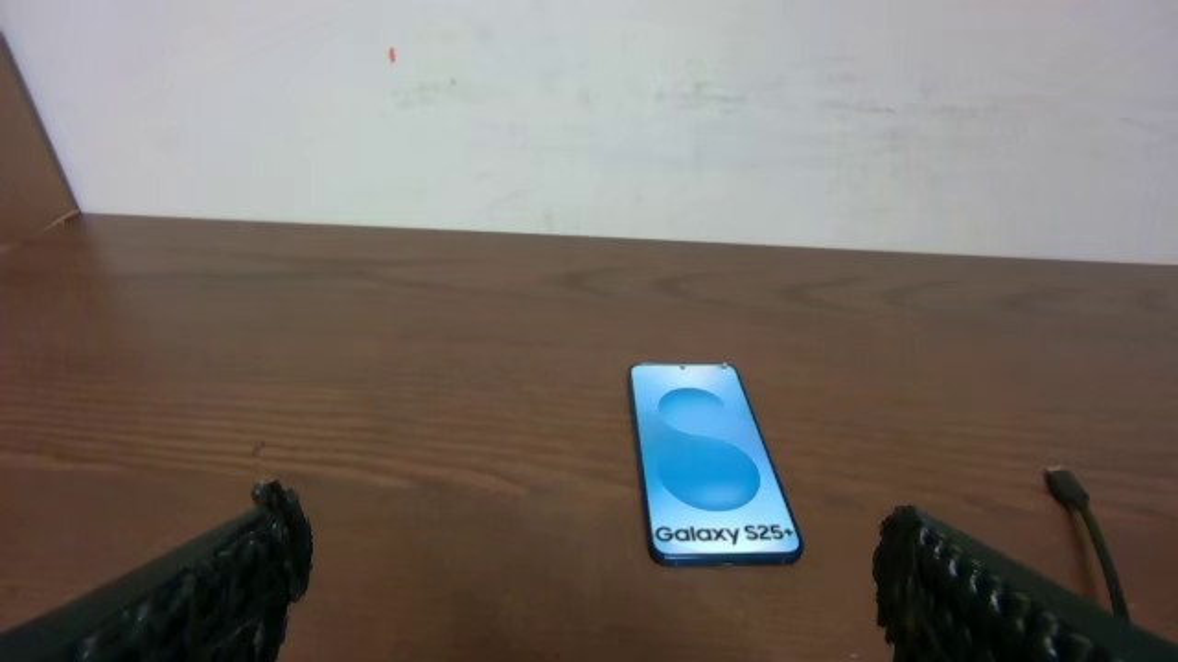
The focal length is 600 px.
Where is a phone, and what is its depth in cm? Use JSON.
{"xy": [722, 523], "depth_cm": 29.6}
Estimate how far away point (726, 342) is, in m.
0.453
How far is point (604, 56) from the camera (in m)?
0.530
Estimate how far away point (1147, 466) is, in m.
0.357
